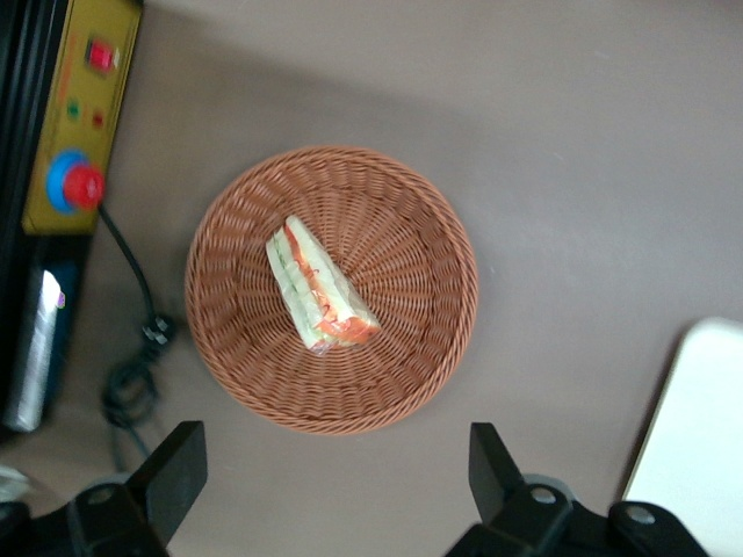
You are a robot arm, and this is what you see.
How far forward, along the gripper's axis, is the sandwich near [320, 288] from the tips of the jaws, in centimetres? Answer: 23.6
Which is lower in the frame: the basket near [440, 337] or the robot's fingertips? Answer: the robot's fingertips
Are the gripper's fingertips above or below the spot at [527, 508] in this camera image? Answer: above
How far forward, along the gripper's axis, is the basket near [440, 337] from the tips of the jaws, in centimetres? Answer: 30.2
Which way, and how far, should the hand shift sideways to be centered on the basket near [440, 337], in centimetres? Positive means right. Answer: +8.3
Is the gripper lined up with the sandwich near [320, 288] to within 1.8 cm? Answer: no
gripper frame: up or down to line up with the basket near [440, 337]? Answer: down
